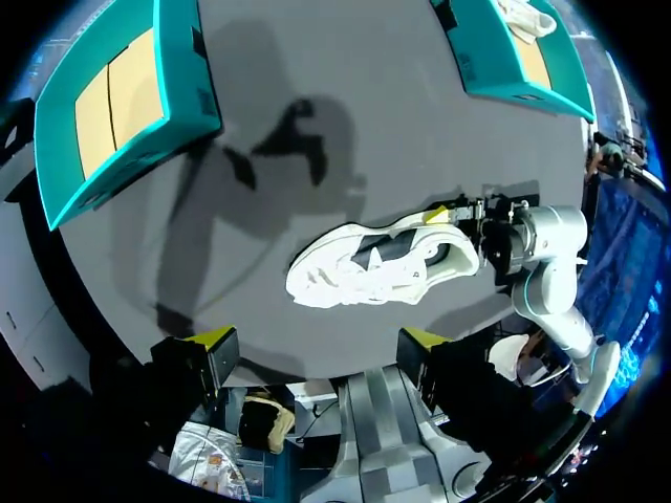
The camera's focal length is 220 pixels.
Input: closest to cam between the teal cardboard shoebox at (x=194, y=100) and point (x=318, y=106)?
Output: the teal cardboard shoebox at (x=194, y=100)
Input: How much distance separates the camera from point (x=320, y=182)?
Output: about 31.2 centimetres
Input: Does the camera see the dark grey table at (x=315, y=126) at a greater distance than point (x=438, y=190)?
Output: no
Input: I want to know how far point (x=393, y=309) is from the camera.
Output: about 43.6 centimetres
